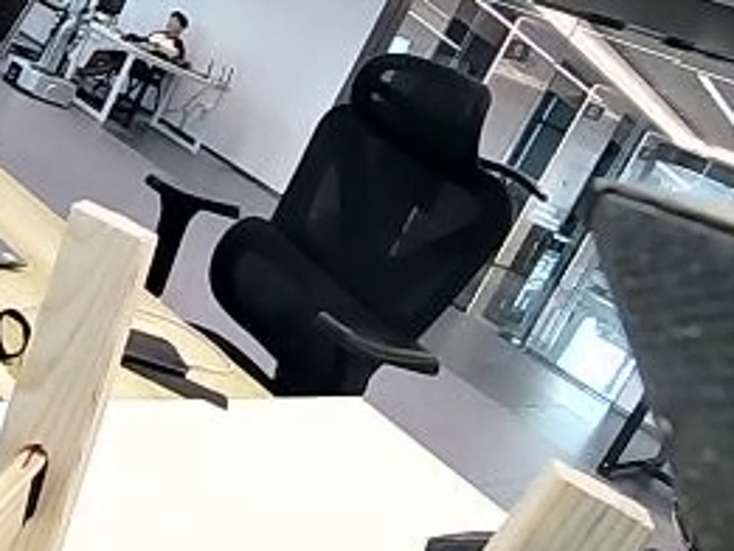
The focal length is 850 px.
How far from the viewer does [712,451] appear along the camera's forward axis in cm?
7.8

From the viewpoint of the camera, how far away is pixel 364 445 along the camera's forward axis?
0.964 meters

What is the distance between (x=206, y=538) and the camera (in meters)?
0.622

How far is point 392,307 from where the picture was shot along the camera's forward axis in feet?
5.415

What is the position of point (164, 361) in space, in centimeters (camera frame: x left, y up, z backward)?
(20.7, -8.9, -86.6)

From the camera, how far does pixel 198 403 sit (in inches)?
32.41

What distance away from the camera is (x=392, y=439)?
1.037 metres

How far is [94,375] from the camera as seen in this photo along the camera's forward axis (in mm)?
288

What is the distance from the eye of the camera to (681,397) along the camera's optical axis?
8.2 centimetres

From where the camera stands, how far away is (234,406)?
0.866 m
